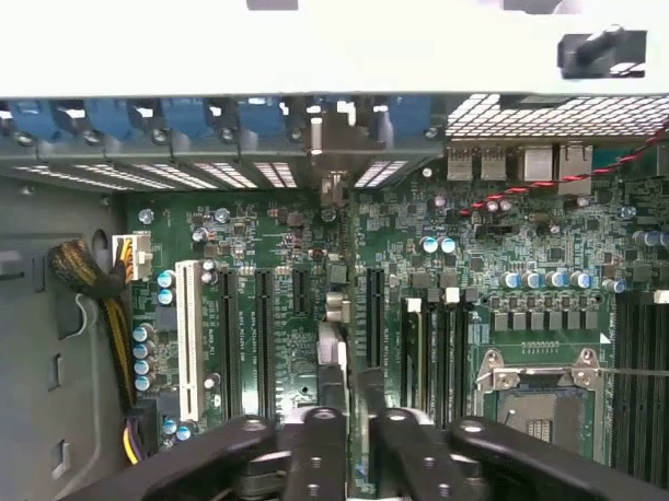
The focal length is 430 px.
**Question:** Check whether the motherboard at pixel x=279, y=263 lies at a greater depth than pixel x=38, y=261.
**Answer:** Yes

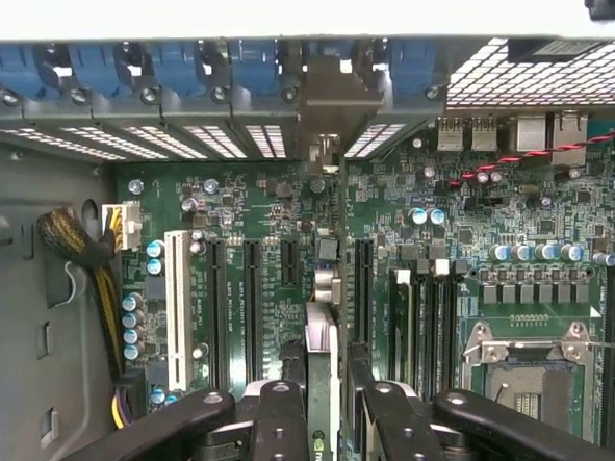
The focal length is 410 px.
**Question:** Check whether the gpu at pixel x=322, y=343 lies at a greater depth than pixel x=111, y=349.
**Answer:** No

